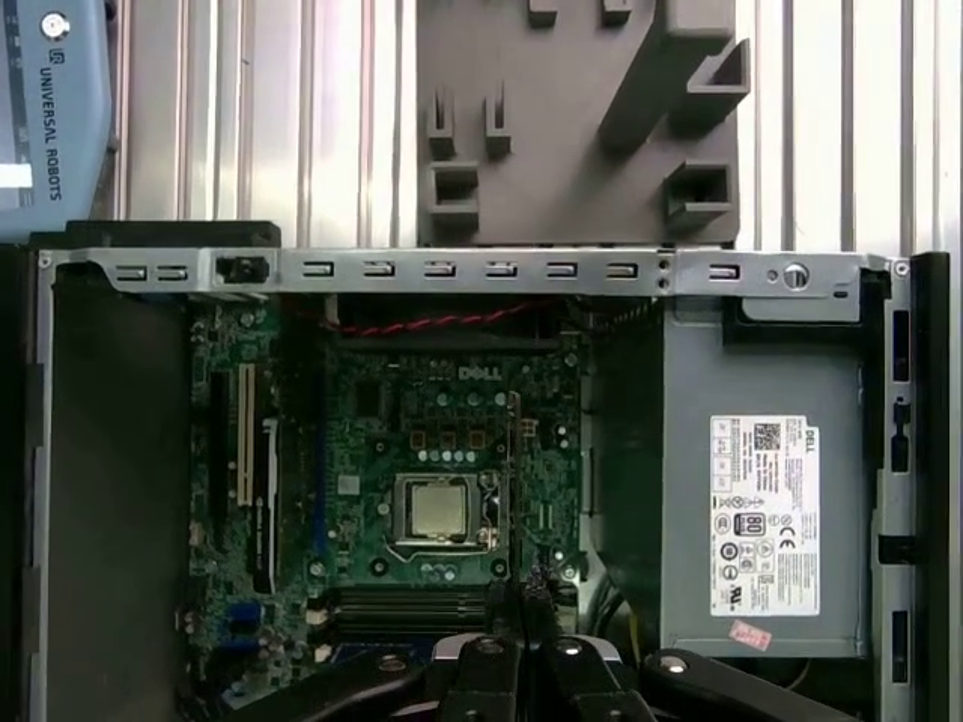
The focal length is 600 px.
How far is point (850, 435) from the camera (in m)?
0.23
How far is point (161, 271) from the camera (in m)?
0.21
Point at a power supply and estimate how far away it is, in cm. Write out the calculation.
Location: (768, 513)
Edge pixels: (764, 647), (769, 349)
Span in pixels = √((769 - 764)² + (647 - 349)²) = 298 px
Real span ≈ 11.5 cm
Distance = focal length · real span / span in pixels = 600 · 11.5 / 298 = 23.2 cm
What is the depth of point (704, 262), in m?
0.22
